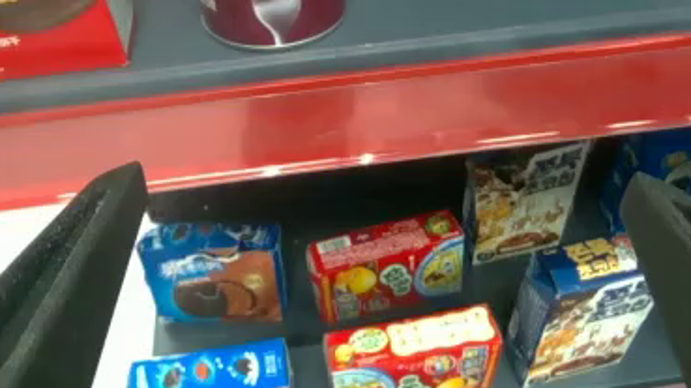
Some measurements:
By my estimate, the spot at pixel (669,387) is 53 centimetres from the camera.
The spot at pixel (557,60) lies at roughly 25 centimetres from the camera.
Seen from the camera, the spot at pixel (489,167) lies at a depth of 52 centimetres.
